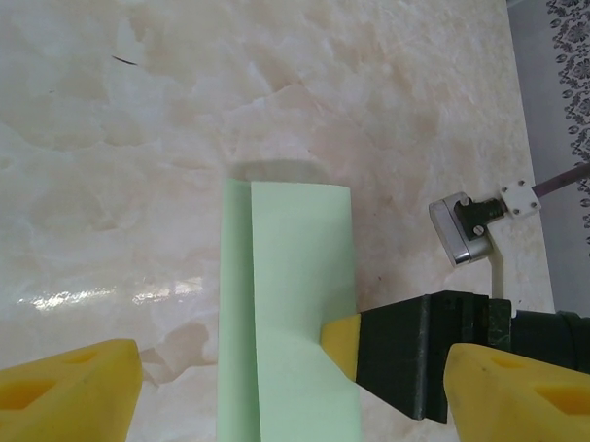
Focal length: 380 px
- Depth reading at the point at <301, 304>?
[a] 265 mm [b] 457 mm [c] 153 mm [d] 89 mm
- [a]
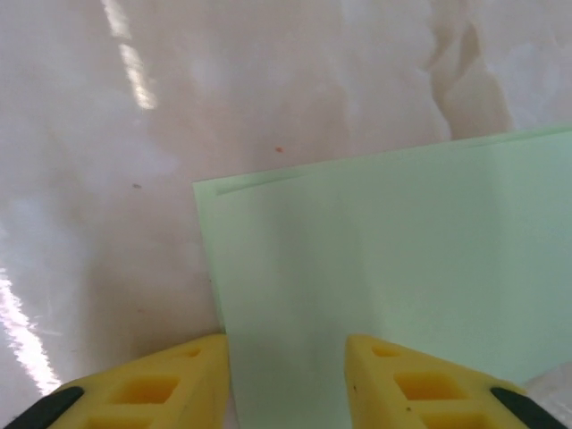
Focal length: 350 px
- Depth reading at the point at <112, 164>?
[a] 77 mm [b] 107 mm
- [a]
